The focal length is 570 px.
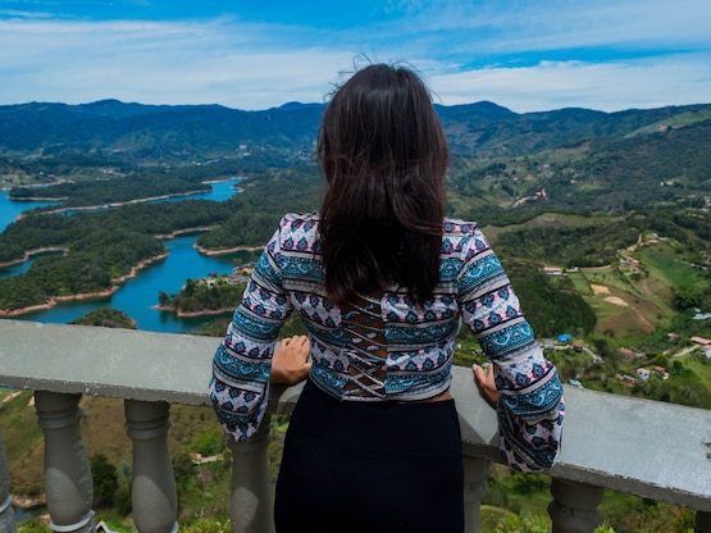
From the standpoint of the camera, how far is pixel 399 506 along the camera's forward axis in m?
0.95

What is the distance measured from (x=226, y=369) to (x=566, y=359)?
25621 mm

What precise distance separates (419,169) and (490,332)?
0.28 m

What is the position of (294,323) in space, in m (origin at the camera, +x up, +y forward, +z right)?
(-2.20, 22.14, -2.37)

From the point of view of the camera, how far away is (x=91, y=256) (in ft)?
142

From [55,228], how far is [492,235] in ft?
136

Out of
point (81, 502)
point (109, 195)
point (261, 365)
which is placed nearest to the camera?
point (261, 365)

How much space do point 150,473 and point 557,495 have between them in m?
0.89

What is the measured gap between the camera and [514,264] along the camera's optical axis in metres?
41.0

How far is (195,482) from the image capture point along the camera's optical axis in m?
13.2

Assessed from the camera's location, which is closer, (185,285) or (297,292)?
(297,292)

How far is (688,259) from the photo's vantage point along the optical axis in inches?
1630

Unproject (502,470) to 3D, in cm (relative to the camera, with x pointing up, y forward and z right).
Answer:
(-556, 1557, 401)

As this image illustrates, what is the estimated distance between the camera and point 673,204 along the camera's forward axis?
71.6 m

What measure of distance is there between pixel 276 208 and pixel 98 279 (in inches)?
1288

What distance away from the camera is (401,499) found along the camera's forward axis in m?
0.95

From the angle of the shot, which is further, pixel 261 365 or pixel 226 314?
pixel 226 314

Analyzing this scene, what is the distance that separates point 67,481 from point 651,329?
33921 mm

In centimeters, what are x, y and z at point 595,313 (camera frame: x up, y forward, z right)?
(-262, 3205, 1343)

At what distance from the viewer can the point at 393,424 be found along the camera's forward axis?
97 centimetres

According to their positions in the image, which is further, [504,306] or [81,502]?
[81,502]

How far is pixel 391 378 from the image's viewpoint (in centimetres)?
97

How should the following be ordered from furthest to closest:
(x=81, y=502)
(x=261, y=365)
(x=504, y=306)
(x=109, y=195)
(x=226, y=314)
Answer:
(x=109, y=195) > (x=226, y=314) > (x=81, y=502) > (x=261, y=365) > (x=504, y=306)
